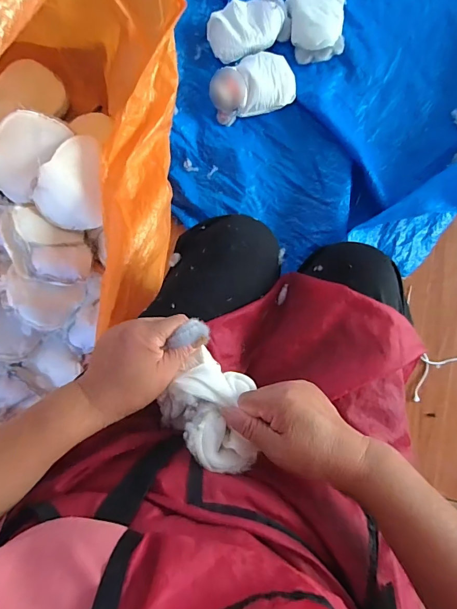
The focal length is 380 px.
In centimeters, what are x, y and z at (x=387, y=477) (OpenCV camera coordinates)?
(12.7, 13.7, 31.1)

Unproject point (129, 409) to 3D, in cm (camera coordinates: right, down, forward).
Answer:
(-9.2, 9.7, 36.1)

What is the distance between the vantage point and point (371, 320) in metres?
0.42

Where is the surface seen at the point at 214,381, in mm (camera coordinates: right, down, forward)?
(-14, 73, 373)

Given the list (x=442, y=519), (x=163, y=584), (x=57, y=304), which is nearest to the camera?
(x=163, y=584)

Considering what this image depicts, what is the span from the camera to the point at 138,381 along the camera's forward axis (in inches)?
13.94

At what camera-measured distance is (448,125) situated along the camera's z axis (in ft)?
2.60

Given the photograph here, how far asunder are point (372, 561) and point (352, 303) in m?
0.24

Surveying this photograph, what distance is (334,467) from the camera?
31.7cm

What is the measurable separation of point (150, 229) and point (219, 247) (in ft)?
0.78

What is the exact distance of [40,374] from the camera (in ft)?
2.49

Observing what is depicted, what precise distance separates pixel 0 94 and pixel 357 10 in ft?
2.66

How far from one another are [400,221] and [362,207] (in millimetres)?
83

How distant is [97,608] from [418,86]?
3.290 ft

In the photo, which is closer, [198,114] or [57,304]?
[57,304]

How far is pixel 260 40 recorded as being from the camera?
0.80 m

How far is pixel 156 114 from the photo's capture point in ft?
2.35

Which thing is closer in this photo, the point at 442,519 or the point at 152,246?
the point at 442,519

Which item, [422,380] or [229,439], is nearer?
[229,439]

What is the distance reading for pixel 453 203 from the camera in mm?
718

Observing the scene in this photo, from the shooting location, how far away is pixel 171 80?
0.71 m

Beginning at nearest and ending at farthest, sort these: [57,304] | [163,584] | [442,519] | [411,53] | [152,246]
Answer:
1. [163,584]
2. [442,519]
3. [152,246]
4. [57,304]
5. [411,53]

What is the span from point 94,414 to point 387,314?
12.54 inches
